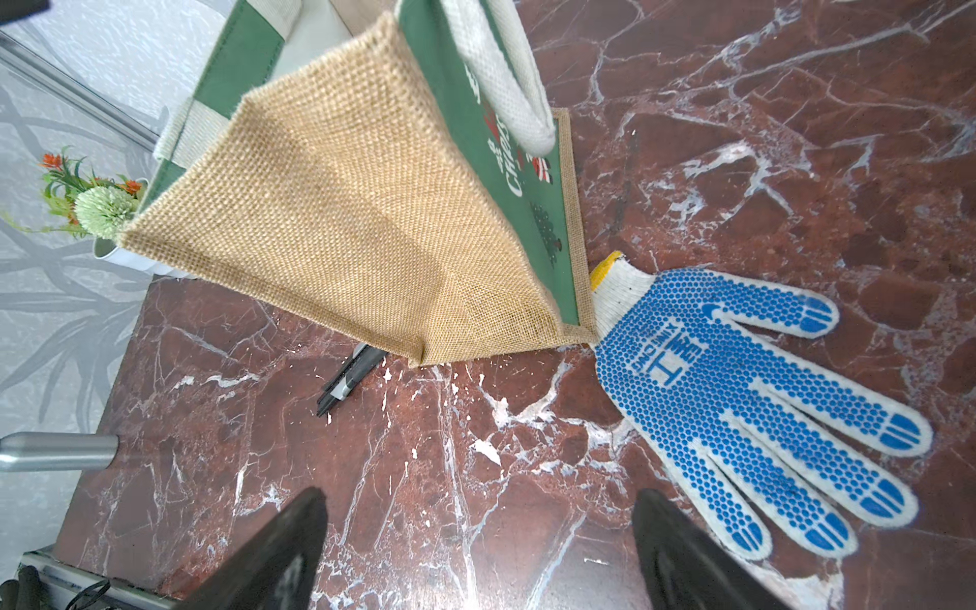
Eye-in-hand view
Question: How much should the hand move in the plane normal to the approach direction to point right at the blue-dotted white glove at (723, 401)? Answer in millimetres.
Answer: You'd move 170 millimetres to the right and 72 millimetres down.

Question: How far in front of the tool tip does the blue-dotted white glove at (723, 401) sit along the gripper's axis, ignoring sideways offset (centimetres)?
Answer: 12.3 centimetres more.

